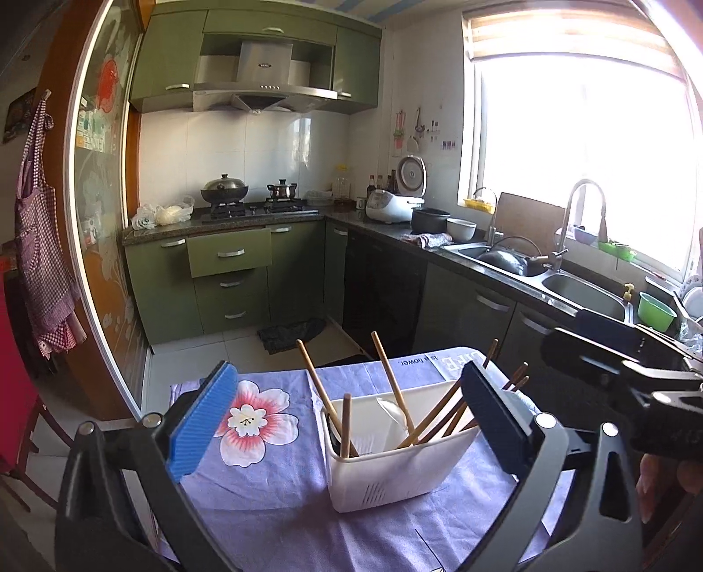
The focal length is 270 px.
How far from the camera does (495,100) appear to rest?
1160 mm

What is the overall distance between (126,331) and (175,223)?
70.5 cm

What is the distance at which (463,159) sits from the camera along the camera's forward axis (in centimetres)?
137.5

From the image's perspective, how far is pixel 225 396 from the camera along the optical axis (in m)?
0.099

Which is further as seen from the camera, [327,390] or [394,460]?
[327,390]

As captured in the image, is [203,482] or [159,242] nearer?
[203,482]

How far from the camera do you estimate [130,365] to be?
1002 mm

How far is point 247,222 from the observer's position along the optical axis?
4.731ft

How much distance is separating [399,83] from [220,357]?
2311 mm

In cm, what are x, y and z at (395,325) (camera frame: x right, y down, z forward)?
(22.7, 17.7, 128.9)

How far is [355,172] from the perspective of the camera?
2140mm

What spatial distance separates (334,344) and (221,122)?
1824 mm

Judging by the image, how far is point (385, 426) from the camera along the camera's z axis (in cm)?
24.1

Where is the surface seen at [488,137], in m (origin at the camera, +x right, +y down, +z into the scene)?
(0.848, -0.918, 1.289)

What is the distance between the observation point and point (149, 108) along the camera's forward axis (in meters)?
1.154

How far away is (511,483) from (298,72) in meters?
2.565

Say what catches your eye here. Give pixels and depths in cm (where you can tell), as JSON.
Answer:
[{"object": "white spoon", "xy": [393, 416], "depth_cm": 22.9}, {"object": "sink", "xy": [586, 292]}, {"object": "purple flowered tablecloth", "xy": [263, 497], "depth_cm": 24.8}, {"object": "white plastic utensil holder", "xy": [395, 466], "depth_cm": 19.1}, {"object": "stove", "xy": [250, 206]}]
